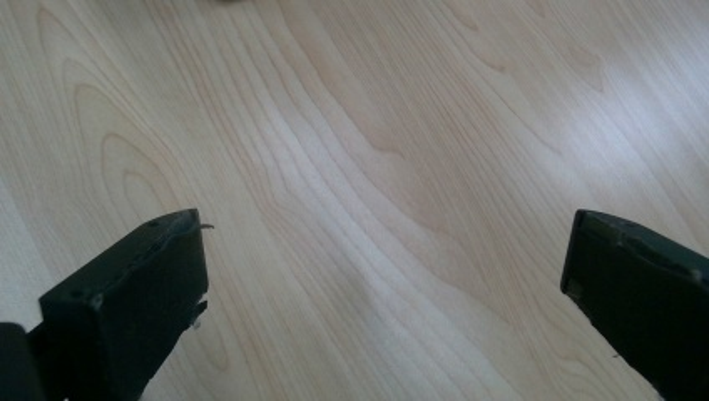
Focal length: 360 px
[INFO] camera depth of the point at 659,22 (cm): 28.0
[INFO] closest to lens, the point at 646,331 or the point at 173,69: point at 646,331
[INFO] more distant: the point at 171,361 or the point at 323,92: point at 323,92
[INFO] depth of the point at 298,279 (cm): 17.9
